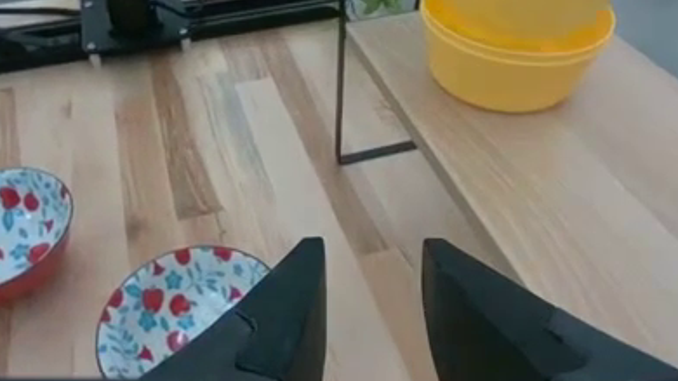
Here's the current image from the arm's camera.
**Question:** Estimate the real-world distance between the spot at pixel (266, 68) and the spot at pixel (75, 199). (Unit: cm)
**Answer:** Approximately 26.4 centimeters.

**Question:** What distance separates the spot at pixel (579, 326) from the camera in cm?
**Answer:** Approximately 7.2 centimeters.

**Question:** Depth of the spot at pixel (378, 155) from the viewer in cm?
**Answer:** Approximately 55.2 centimeters.

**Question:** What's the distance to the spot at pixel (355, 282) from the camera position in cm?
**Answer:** Approximately 44.8 centimeters.

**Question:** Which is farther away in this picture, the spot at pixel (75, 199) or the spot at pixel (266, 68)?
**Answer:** The spot at pixel (266, 68).

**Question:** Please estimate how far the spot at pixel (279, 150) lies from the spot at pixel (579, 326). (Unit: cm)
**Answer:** Approximately 49.4 centimeters.

